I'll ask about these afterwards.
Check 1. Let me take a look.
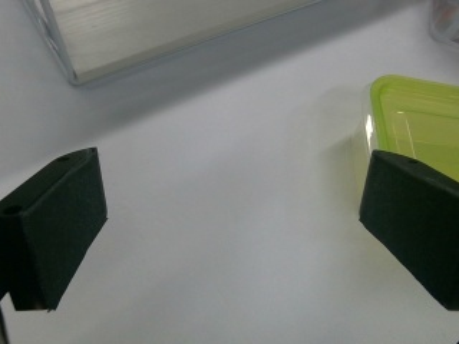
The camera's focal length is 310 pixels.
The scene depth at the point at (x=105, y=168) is 20.0 centimeters.
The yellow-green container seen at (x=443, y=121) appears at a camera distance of 21.3 centimeters.
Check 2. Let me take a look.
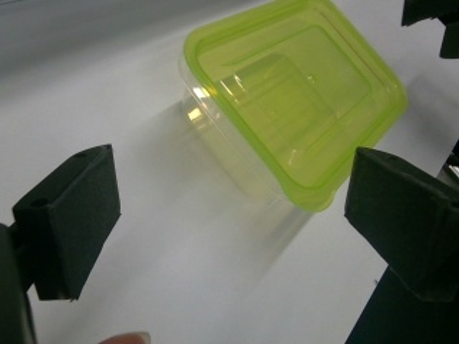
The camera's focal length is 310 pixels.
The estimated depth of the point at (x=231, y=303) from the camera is 16.5 centimeters.
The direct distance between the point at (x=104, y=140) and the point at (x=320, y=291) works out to 15.6 centimeters.
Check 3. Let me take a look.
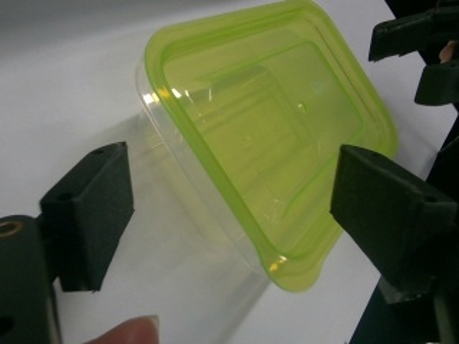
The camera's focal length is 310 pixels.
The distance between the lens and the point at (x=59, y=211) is 7.0 centimeters.
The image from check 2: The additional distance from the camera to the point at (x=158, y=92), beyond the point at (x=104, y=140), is 3.0 centimeters.
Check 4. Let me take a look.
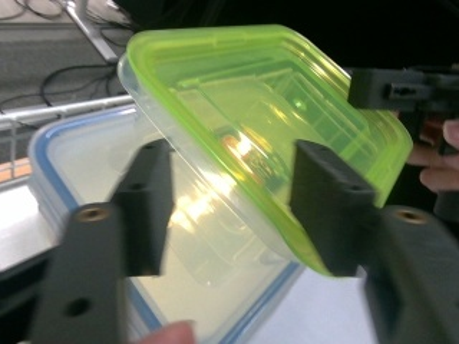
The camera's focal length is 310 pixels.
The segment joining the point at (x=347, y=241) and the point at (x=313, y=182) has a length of 2.2 centimeters.
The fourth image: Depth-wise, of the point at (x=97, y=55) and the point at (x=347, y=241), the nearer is the point at (x=347, y=241).
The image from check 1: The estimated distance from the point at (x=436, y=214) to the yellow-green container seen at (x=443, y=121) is 16.9 centimeters.
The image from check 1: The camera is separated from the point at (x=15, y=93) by 21.2 centimeters.
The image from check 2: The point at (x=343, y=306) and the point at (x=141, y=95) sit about 18.2 centimeters from each other.
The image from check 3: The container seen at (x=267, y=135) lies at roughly 20.7 centimeters from the camera.
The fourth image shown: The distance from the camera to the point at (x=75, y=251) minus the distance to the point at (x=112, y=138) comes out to -9.0 centimeters.
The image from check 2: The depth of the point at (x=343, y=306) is 19.7 centimeters.
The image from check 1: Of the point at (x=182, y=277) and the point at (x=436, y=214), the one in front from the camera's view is the point at (x=436, y=214).
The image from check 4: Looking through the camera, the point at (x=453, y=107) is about 19.6 centimeters away.
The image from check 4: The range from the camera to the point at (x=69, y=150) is 13.3 centimeters.
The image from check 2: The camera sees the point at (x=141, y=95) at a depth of 19.0 centimeters.
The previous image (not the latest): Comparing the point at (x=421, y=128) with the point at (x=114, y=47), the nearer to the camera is the point at (x=114, y=47).
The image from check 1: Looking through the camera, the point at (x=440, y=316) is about 20.0 centimeters away.
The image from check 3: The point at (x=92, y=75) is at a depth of 15.0 centimeters.
